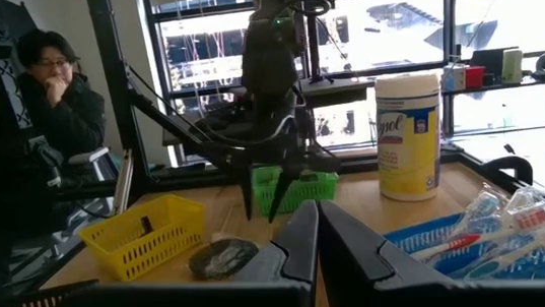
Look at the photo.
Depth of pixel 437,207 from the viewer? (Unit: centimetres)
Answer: 52 centimetres or so.
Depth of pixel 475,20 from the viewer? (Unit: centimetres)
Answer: 324 centimetres or so.
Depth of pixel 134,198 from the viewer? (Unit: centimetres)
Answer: 74 centimetres or so.
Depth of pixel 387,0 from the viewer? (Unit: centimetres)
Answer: 328 centimetres or so.
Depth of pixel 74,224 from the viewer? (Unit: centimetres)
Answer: 162 centimetres or so.
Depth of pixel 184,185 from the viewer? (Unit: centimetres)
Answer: 77 centimetres or so.
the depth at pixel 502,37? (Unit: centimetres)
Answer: 324 centimetres or so.
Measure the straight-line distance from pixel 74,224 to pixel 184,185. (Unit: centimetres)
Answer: Around 117 centimetres, point to point.
